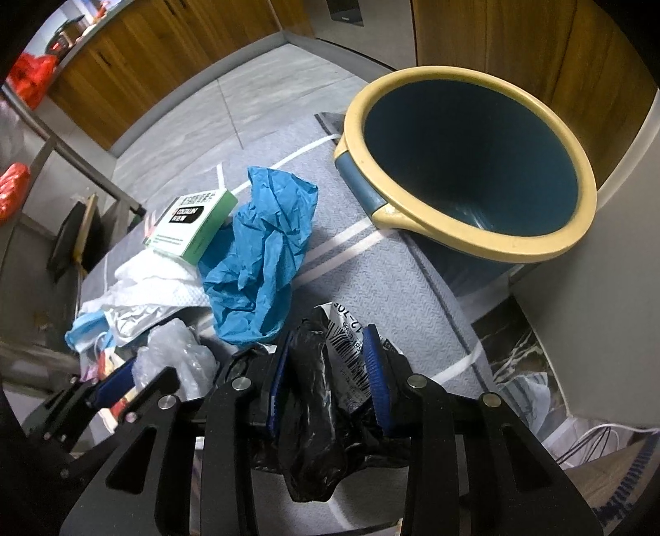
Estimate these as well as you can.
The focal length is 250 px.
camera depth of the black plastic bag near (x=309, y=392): 98mm.
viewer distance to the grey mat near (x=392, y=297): 174mm.
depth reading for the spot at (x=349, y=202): 207mm.
